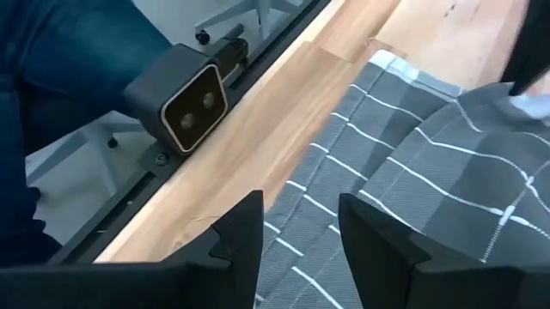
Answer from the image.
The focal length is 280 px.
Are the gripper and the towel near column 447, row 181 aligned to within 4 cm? No
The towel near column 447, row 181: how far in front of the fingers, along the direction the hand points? Around 5.5 cm forward.
